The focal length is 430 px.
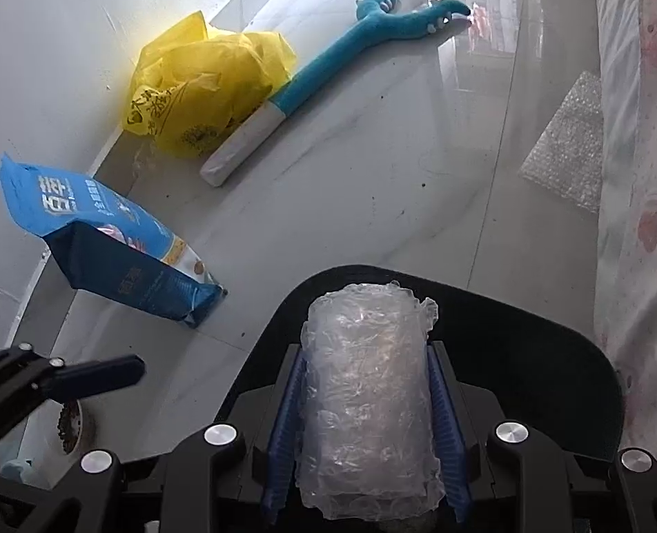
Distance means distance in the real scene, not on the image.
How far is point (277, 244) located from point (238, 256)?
0.067 metres

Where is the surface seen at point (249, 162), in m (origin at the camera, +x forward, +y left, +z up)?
(0.740, 0.144, 0.186)

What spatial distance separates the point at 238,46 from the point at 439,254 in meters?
0.512

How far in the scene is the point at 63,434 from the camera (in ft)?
2.040

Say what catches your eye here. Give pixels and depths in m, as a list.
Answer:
- blue snack bag (117, 254): 0.461 m
- teal plush toy (359, 48): 0.766 m
- bin (586, 365): 0.199 m
- yellow plastic bag (207, 82): 0.673 m

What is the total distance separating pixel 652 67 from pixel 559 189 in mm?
373

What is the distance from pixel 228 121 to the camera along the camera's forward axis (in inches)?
28.68

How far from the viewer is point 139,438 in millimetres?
579

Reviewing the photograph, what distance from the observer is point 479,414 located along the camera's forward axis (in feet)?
0.273

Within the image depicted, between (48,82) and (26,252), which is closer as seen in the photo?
(48,82)

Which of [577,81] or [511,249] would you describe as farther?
[577,81]

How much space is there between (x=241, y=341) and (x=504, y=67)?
65.2 cm

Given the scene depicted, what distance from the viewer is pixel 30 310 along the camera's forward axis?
0.666 m

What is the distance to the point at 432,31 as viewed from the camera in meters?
0.749

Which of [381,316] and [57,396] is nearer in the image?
[381,316]

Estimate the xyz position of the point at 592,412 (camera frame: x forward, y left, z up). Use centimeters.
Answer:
(19.6, -14.6, -8.5)

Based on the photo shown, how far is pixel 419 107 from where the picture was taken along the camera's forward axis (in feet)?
2.229

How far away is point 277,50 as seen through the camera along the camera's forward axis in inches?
28.33
